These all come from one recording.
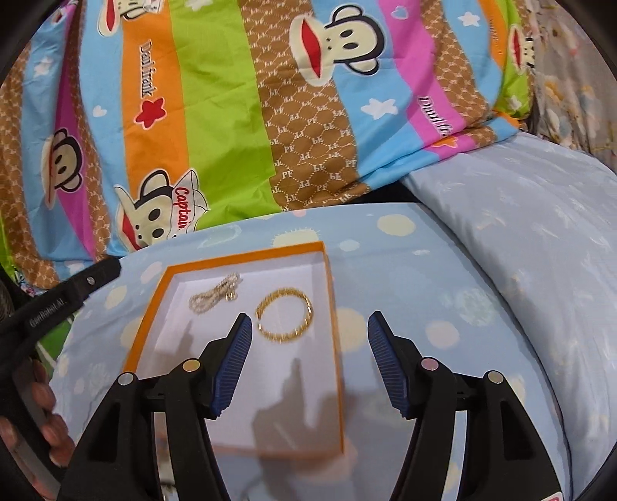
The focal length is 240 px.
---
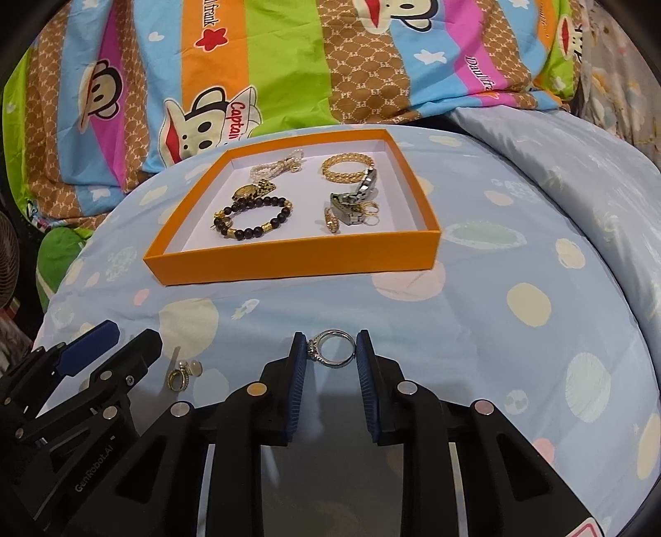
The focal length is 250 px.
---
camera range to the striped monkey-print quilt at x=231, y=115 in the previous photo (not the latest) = 35 centimetres
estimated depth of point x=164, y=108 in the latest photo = 34 centimetres
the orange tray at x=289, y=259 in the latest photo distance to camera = 15 centimetres
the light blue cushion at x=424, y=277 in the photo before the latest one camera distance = 23 centimetres
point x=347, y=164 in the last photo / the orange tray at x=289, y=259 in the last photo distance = 17 centimetres
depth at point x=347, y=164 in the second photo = 27 centimetres
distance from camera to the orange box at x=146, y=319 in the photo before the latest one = 22 centimetres
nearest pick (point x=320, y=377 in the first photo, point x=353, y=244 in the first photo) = point x=320, y=377 in the first photo
